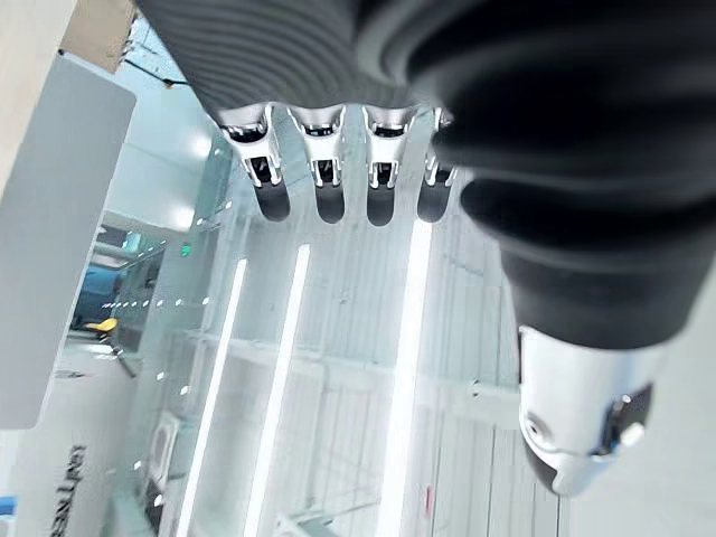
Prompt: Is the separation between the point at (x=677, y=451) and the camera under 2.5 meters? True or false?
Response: true

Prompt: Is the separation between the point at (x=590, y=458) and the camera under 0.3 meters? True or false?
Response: true

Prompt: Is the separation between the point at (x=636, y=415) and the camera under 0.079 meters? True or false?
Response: false

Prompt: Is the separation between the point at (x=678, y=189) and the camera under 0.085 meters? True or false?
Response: true

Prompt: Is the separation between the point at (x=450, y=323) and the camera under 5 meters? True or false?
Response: true

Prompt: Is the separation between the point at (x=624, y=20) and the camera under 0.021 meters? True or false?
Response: false

